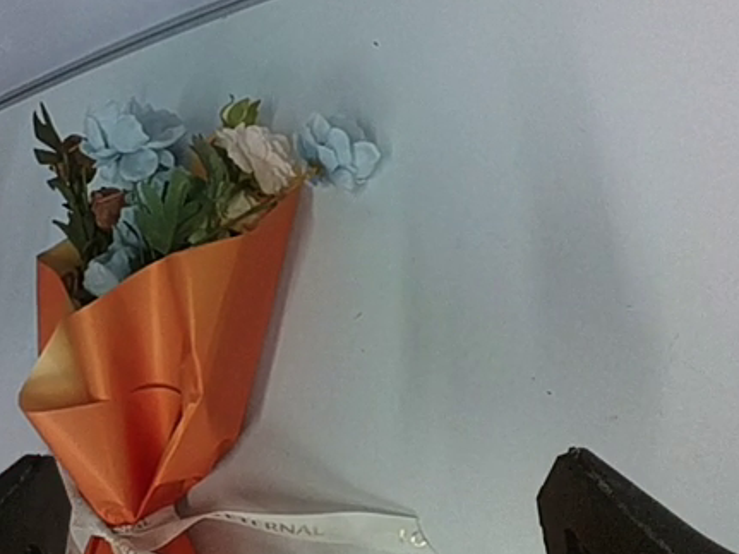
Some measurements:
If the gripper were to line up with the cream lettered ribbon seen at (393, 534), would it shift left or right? right
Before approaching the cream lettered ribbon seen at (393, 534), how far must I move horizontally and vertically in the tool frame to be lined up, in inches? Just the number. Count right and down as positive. (2.0, 9.1)
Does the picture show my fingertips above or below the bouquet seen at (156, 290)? Below.
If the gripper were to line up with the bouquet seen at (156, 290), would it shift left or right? left
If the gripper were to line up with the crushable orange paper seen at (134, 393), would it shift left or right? left
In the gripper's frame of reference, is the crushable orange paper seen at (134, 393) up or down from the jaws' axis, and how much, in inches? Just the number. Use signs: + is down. 6.6
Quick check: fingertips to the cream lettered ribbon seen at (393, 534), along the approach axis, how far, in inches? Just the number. 5.0
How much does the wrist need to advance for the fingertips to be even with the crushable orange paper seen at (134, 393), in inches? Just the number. 7.3
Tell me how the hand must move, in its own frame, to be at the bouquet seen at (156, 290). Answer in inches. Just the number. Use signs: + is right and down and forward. (-3.4, 4.3, 8.3)
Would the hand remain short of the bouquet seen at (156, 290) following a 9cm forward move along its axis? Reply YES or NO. YES.
